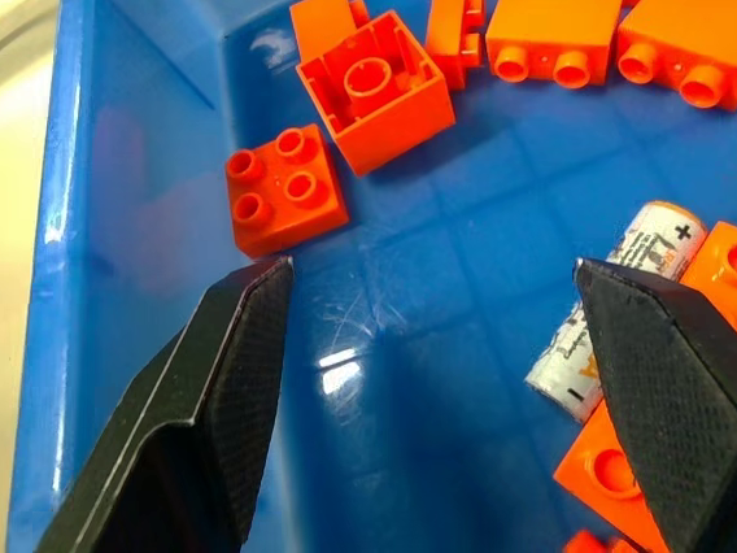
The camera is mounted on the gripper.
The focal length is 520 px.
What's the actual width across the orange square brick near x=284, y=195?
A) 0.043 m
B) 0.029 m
B
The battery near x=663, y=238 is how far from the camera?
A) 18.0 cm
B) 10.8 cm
B
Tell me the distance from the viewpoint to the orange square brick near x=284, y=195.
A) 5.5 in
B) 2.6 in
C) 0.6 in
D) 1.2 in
A
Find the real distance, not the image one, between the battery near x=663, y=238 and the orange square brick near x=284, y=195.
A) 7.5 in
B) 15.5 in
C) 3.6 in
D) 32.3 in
C
